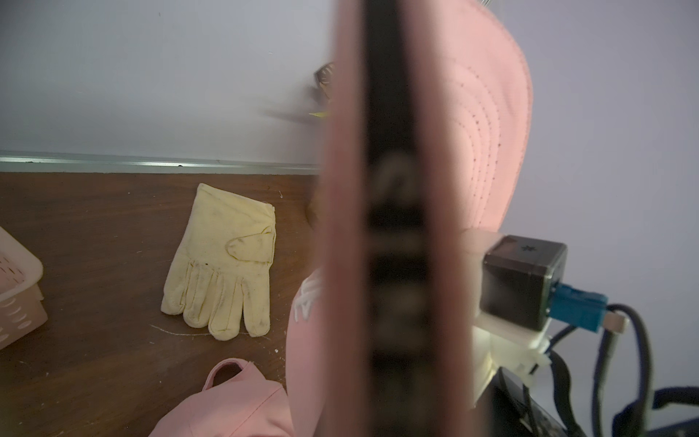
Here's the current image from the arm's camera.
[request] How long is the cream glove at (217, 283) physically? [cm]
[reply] 22.6
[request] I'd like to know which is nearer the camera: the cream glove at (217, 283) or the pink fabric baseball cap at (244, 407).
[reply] pink fabric baseball cap
